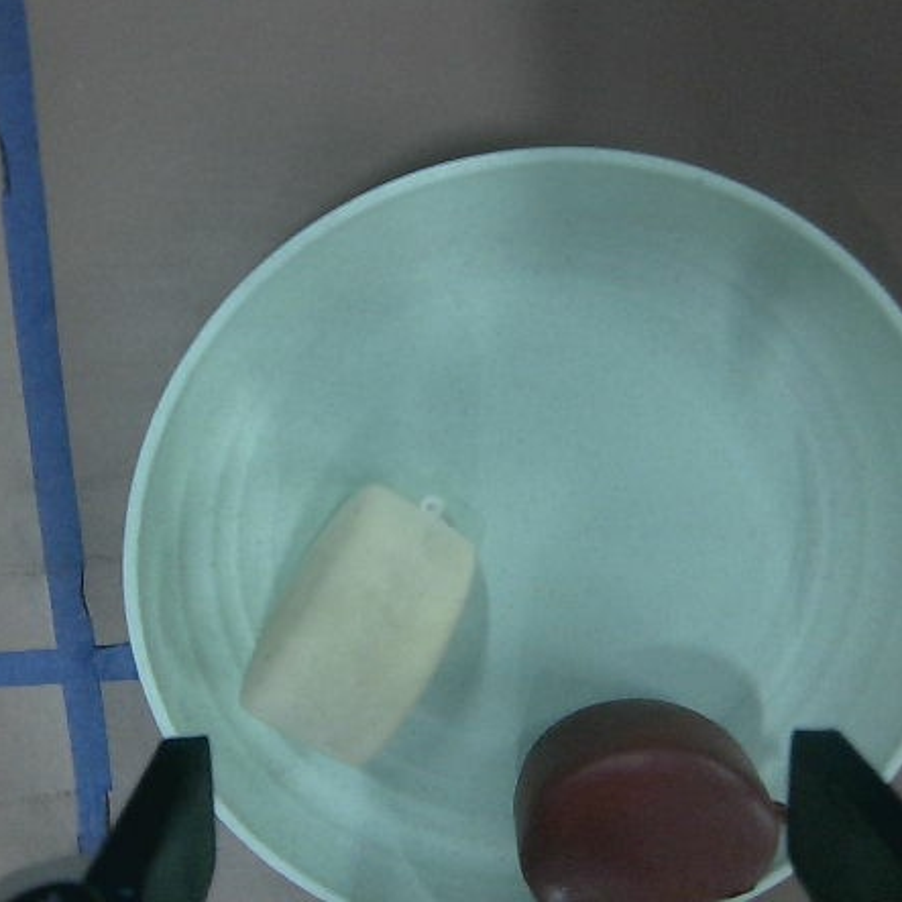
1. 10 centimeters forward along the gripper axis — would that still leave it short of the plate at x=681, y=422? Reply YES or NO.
NO
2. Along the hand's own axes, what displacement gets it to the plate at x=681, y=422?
right by 5.3 centimeters, then up by 4.8 centimeters, then forward by 8.1 centimeters
